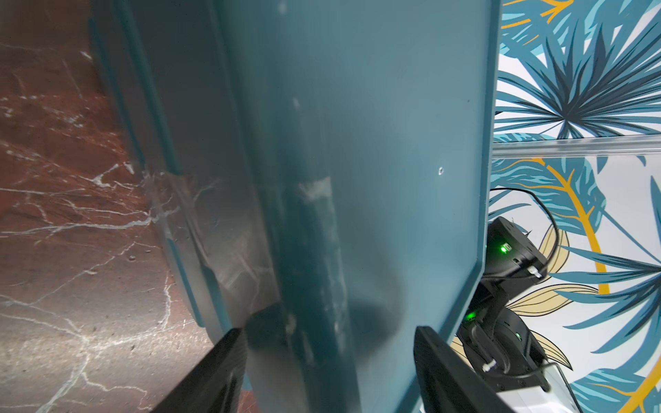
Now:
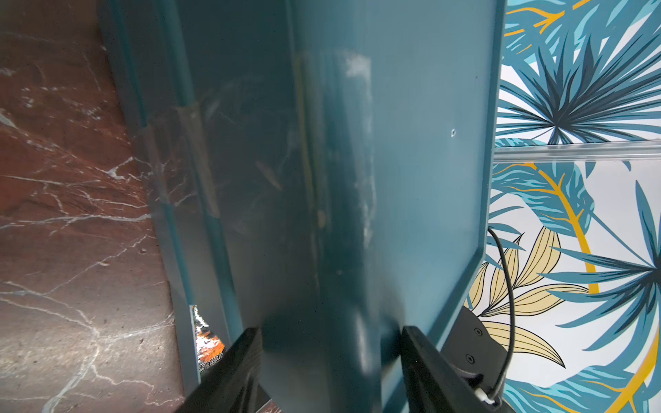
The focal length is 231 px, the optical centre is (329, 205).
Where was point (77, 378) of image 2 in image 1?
[67, 385]
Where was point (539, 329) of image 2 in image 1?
[546, 330]
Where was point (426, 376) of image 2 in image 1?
on the gripper
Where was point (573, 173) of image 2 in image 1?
[583, 168]
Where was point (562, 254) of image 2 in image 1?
[571, 253]
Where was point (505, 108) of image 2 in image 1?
[511, 102]
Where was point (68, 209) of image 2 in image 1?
[52, 218]
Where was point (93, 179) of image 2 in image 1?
[78, 187]
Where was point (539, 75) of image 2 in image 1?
[547, 67]
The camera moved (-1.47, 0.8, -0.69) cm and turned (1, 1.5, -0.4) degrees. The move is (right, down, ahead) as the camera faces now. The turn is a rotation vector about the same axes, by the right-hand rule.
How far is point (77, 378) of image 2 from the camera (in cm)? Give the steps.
Match in image 1: (67, 385)
Lens distortion: small, but non-square pixels can throw off triangulation
Depth by eye ≈ 18.5 cm
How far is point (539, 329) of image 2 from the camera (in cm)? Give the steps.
Match in image 1: (546, 330)
Lens distortion: small, but non-square pixels can throw off triangulation
Depth by eye ≈ 56.8 cm
